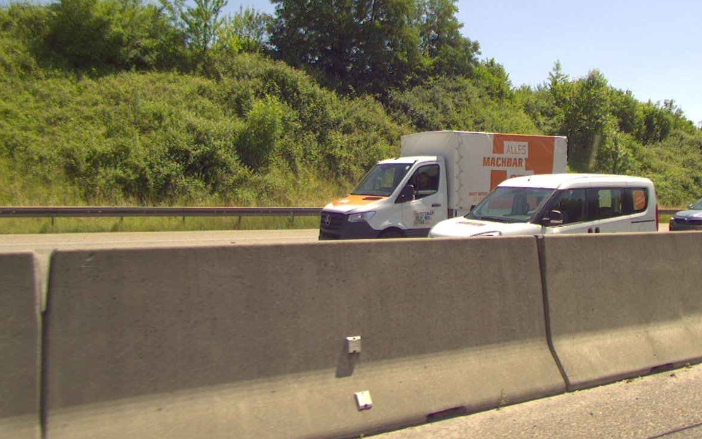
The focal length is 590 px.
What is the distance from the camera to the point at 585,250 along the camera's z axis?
16.3 ft

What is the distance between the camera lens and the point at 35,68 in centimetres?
2716

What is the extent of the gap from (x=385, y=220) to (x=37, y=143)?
55.7 ft

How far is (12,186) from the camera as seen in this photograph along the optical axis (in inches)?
840

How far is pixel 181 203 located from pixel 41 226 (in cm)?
589

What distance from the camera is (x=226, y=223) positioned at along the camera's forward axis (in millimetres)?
20731

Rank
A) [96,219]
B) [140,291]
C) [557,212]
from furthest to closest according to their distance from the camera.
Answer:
[96,219]
[557,212]
[140,291]

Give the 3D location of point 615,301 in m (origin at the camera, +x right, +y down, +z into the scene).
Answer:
(2.31, 0.69, 5.13)

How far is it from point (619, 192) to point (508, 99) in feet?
98.8

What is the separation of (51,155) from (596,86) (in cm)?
3300

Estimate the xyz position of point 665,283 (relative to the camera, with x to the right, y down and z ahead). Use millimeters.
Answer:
(2951, 582, 5487)

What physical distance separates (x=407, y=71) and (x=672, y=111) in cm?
2892

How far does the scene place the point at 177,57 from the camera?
113ft

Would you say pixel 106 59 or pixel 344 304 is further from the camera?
pixel 106 59

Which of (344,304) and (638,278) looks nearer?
(344,304)

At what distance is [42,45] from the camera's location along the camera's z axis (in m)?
30.5

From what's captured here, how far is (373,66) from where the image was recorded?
38.0m

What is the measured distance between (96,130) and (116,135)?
1.75 meters

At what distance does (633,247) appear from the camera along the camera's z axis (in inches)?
210

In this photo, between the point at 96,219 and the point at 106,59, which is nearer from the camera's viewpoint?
the point at 96,219

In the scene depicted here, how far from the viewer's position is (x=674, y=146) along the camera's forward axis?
45.6 metres

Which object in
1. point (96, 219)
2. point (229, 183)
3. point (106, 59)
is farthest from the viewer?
point (106, 59)

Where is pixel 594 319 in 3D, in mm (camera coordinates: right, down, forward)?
(2051, 810, 4962)
